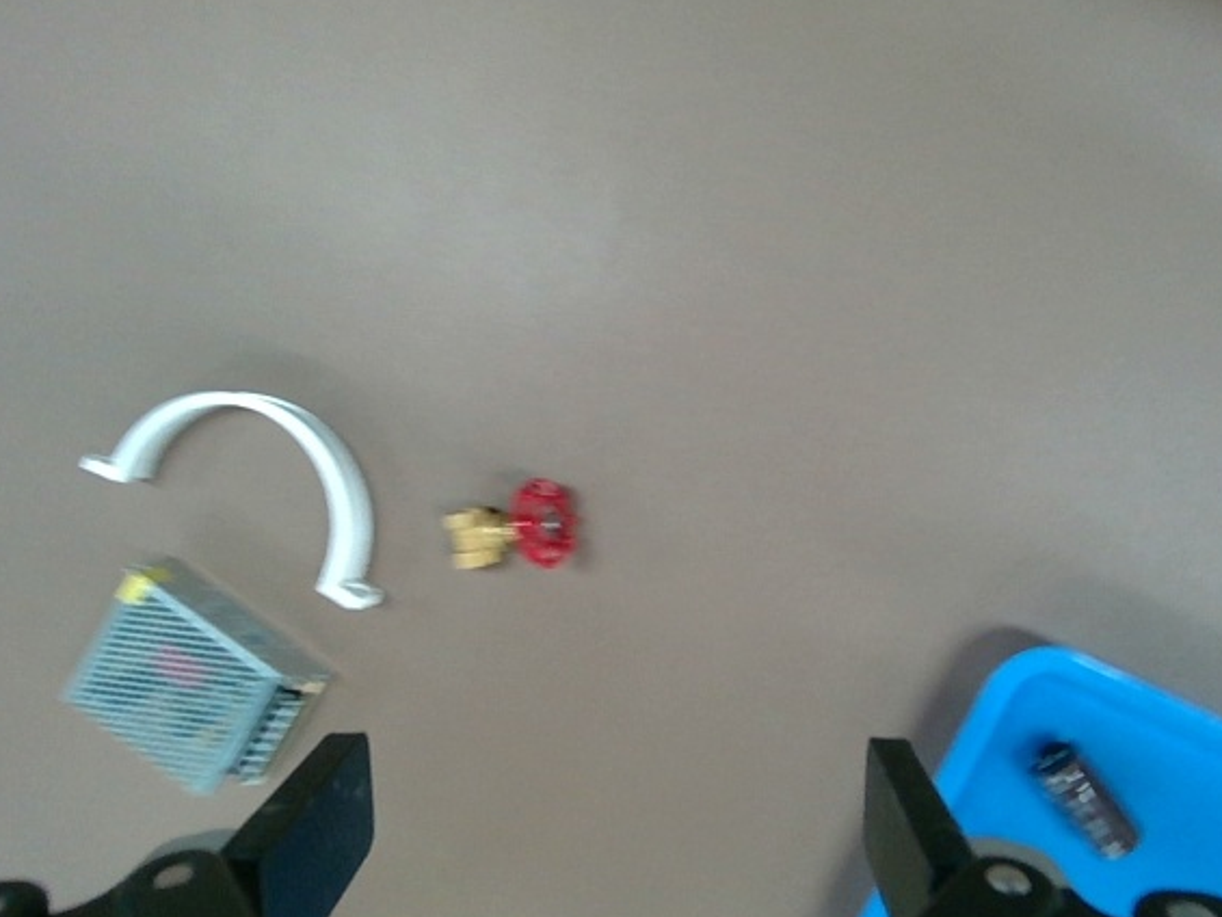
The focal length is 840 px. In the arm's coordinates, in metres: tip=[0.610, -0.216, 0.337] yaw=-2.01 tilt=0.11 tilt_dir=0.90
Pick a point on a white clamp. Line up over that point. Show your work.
White clamp: at (344, 498)
Spot straight below the gripper: (713, 532)
Offset right in the picture ~ -0.220 m
Offset up in the picture ~ 0.025 m
Picture right, in the arm's axes = (cos(yaw), sin(yaw)) = (cos(-2.01), sin(-2.01)) = (-0.425, -0.905)
Picture up, in the arm's axes = (-sin(yaw), cos(yaw)) = (0.905, -0.425)
Move = offset right * picture right + offset up * picture up = -0.220 * (-0.425, -0.905) + 0.025 * (0.905, -0.425) = (0.116, 0.188) m
New position = tip + move = (0.610, -0.216) + (0.116, 0.188) = (0.726, -0.028) m
Length of the move = sqrt(0.116**2 + 0.188**2) = 0.221 m
Lined up before the move (within 0.02 m)? 0.221 >= 0.02, so no
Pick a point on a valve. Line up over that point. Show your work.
Valve: at (526, 526)
Spot straight below the gripper: (713, 532)
Offset right in the picture ~ -0.101 m
Offset up in the picture ~ 0.011 m
Picture right, in the arm's axes = (cos(yaw), sin(yaw)) = (cos(-2.01), sin(-2.01)) = (-0.425, -0.905)
Picture up, in the arm's axes = (-sin(yaw), cos(yaw)) = (0.905, -0.425)
Move = offset right * picture right + offset up * picture up = -0.101 * (-0.425, -0.905) + 0.011 * (0.905, -0.425) = (0.053, 0.087) m
New position = tip + move = (0.610, -0.216) + (0.053, 0.087) = (0.663, -0.129) m
Length of the move = sqrt(0.053**2 + 0.087**2) = 0.102 m
Lined up before the move (within 0.02 m)? 0.102 >= 0.02, so no
